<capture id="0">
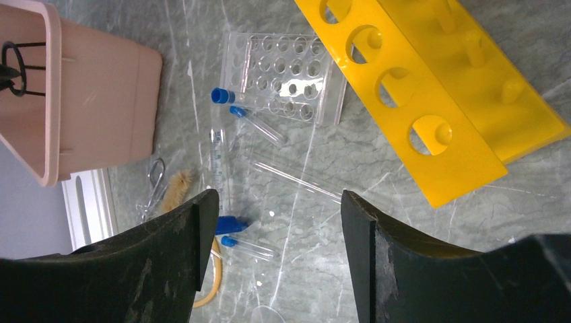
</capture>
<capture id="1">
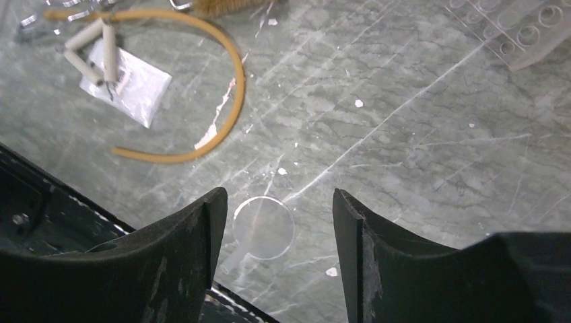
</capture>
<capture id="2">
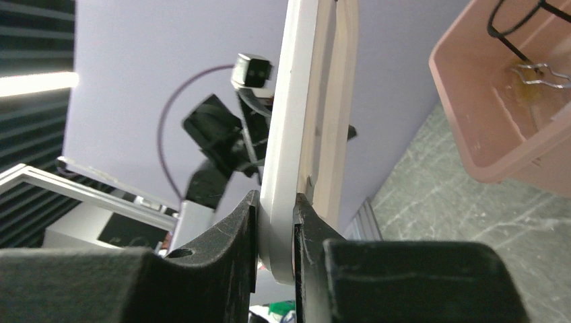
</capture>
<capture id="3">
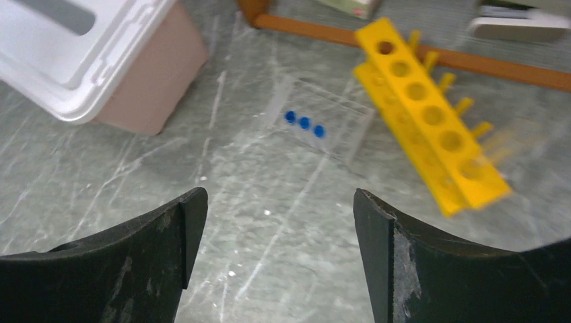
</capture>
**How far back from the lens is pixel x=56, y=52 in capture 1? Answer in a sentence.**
Its depth is about 31.9 cm.

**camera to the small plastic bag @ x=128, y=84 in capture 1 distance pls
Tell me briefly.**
Close to 30.2 cm.

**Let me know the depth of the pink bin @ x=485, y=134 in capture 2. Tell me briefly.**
Roughly 35.0 cm.

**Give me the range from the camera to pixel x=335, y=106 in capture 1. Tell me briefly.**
Somewhere near 26.9 cm.

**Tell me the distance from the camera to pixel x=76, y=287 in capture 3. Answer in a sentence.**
I'd estimate 6.1 cm.

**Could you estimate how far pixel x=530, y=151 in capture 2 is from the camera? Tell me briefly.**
23.8 cm.

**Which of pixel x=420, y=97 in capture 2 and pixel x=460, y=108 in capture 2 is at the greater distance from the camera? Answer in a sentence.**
It would be pixel x=420, y=97 in capture 2.

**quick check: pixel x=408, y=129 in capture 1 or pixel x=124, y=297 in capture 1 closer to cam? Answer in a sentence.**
The nearer one is pixel x=124, y=297 in capture 1.

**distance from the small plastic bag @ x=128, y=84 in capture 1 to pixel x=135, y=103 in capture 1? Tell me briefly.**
Roughly 2.1 cm in a straight line.

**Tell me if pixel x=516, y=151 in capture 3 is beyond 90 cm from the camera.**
No

